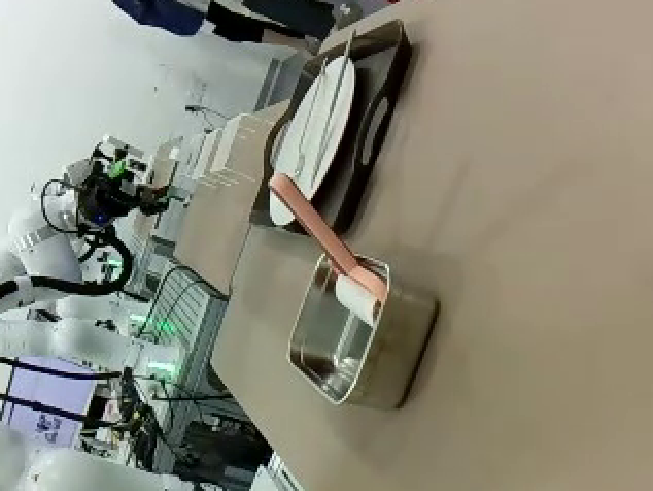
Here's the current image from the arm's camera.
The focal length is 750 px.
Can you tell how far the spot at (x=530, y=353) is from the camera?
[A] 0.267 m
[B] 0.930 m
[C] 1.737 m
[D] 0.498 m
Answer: [D]
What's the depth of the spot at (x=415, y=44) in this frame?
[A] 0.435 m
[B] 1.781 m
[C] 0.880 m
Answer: [C]
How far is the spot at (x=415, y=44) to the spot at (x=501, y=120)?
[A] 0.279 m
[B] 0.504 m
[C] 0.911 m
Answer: [A]
